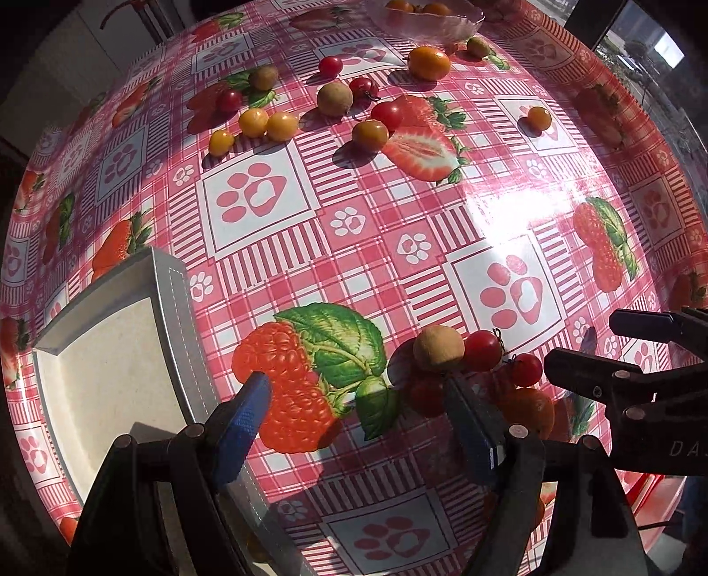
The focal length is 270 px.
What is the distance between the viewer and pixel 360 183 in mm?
159

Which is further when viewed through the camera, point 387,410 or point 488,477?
point 387,410

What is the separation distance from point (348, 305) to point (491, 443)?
0.334 ft

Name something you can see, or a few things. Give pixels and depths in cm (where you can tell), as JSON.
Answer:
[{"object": "red tomato", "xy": [482, 349], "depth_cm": 12.9}, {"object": "tan round longan", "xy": [437, 348], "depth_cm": 12.5}, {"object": "tray", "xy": [110, 354]}, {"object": "glass bowl", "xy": [427, 17]}]

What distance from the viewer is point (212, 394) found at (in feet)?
0.433

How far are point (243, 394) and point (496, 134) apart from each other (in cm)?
23.8

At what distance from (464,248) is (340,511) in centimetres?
17.8

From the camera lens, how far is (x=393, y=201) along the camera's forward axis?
0.516 ft

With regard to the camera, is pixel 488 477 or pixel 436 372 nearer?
pixel 488 477

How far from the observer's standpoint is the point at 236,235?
15.5 centimetres

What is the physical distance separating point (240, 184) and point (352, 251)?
0.300 feet

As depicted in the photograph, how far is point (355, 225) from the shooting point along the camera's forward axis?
0.509 feet

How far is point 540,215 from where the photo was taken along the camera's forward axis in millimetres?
157

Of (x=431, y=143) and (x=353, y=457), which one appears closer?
(x=353, y=457)

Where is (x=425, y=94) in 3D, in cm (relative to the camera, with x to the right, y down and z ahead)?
(5.7, -17.0, 17.1)

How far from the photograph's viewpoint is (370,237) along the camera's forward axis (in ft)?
0.506

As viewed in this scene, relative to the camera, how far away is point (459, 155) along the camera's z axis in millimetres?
161

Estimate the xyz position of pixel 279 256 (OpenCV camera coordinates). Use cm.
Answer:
(-4.4, -2.7, 15.2)
